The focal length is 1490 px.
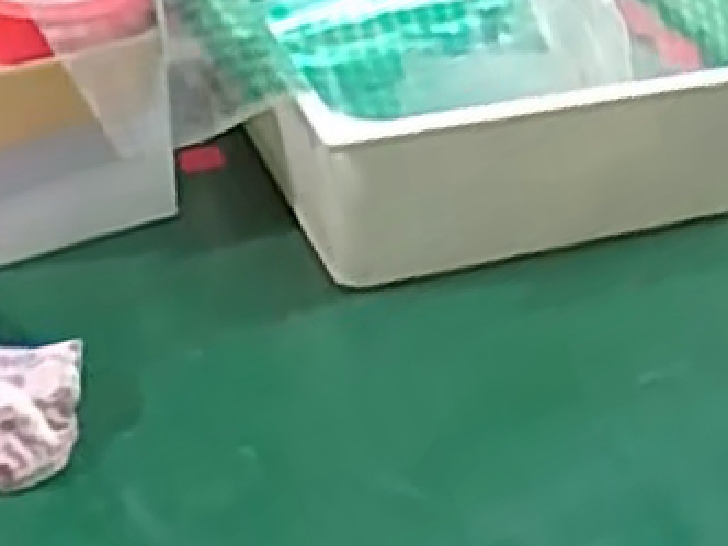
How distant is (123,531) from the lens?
0.66 meters

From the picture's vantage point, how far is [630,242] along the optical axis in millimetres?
839

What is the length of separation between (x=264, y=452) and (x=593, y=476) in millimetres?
155

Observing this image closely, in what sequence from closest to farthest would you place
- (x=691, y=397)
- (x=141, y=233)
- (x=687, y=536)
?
1. (x=687, y=536)
2. (x=691, y=397)
3. (x=141, y=233)

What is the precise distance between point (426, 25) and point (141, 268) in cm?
26.3

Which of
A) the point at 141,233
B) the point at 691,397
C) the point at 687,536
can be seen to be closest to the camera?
the point at 687,536

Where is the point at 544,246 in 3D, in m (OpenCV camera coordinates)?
(0.100, -0.015, 0.824)

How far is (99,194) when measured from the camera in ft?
2.58

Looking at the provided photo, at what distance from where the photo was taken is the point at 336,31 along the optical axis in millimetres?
911

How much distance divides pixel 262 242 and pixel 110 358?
0.12m

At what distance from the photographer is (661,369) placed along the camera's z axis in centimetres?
75.7

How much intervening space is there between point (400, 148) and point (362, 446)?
143 millimetres

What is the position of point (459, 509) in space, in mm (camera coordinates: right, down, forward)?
(43, 107, 677)

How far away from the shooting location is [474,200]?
2.525ft

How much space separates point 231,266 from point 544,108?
19.0 centimetres

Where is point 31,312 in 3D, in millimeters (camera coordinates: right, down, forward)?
(-165, 19, 759)

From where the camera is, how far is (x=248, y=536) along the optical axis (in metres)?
0.66

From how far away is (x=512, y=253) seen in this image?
0.82 meters

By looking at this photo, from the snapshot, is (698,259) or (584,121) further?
(698,259)

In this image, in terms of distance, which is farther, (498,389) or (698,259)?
(698,259)

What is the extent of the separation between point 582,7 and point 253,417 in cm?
27.0

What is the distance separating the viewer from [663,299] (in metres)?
0.81
